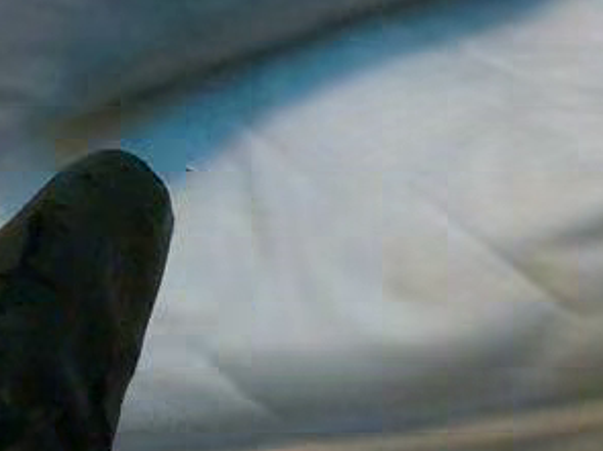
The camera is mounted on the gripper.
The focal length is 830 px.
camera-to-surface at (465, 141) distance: 36.4 cm.
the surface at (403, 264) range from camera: 33.8 cm.
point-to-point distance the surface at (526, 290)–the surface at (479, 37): 14.1 cm.
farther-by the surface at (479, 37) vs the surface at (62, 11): 12.6 cm.
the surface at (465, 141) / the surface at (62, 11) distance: 17.8 cm.
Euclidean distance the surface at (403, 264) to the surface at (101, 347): 26.5 cm.
